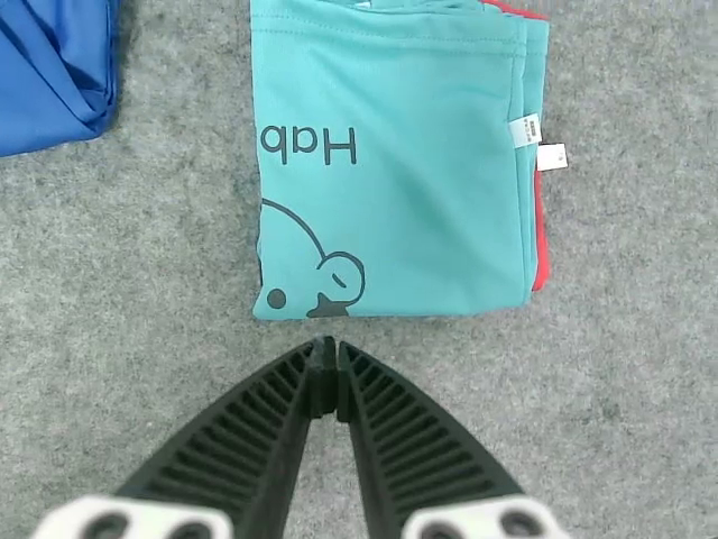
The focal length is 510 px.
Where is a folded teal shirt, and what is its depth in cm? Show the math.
Position in the image: (393, 168)
Edge pixels: (258, 160), (537, 160)
Size in pixels = 537 - 258 = 279 px
Physical size ≈ 14.2 cm
Depth = focal length · physical size / size in pixels = 510 · 14.2 / 279 = 26.0 cm
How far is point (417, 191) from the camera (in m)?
0.26
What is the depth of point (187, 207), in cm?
27.3
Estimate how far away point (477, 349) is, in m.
0.31
